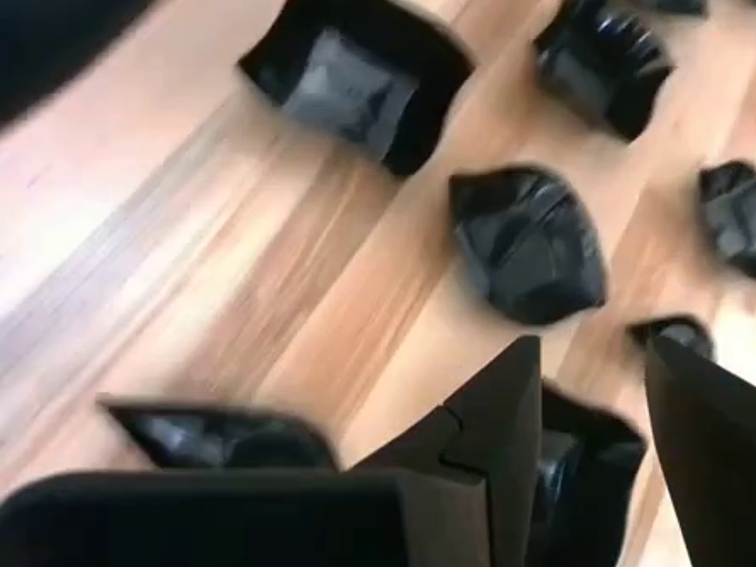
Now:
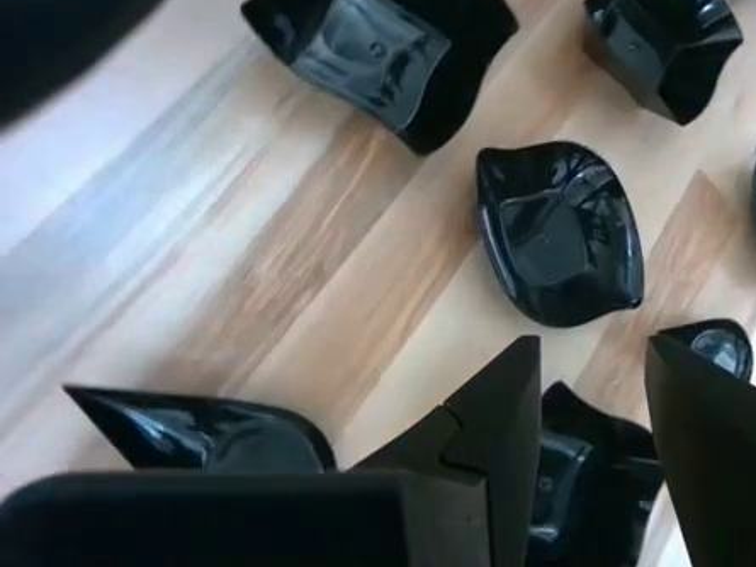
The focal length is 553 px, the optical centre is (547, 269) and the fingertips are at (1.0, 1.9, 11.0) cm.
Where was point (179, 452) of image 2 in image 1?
[198, 456]
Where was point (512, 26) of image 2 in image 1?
[469, 66]
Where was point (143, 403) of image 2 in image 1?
[167, 413]
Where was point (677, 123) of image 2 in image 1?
[623, 142]
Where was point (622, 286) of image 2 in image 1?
[588, 289]
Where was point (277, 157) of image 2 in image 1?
[270, 191]
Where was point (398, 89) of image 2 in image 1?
[375, 125]
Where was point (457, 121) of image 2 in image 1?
[428, 150]
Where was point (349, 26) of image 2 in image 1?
[328, 73]
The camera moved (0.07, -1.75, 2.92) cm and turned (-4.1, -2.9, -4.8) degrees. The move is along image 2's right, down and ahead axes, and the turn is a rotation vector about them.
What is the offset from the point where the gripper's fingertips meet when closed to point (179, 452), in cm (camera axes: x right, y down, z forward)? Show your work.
Same point in image 1: (198, 456)
Lens distortion: small
Corrected for the turn = (198, 456) rotated by (4.1, 2.9, 4.8) degrees = (230, 381)
Shift in y = 381 - 452 = -71 px
Pixels from centre = 381 - 269 = 112 px
Depth = (focal length * move down - pixels from centre * move ahead) / shift = (553 * (-1.75) - 112 * 2.92) / (-71) = (-967.75 - 327.04) / (-71) = -1294.79 / (-71) = 18.2 cm
Right of the camera ~ -12.2 cm
Down from the camera ~ 6.2 cm
From the fingertips = (right, down, depth) - fingertips = (-12.2, 6.2, 18.2) - (1.0, 1.9, 11.0) = (-13.2, 4.3, 7.2) cm
Would the fingertips close on that exact spot? no
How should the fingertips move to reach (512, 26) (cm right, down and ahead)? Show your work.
Same point in image 1: (469, 66)
Lens distortion: small, but there's too little parallax to triangulate reliably
Depth ~ 25.6 cm
Right of the camera = (x - centre x) * depth / focal length = (512 - 547) * 25.6 / 553 = -1.6 cm
Down from the camera = (y - centre y) * depth / focal length = (26 - 269) * 25.6 / 553 = -11.2 cm
From the fingertips = (right, down, depth) - fingertips = (-1.6, -11.2, 25.6) - (1.0, 1.9, 11.0) = (-2.6, -13.1, 14.6) cm
Would the fingertips close on that exact spot? no
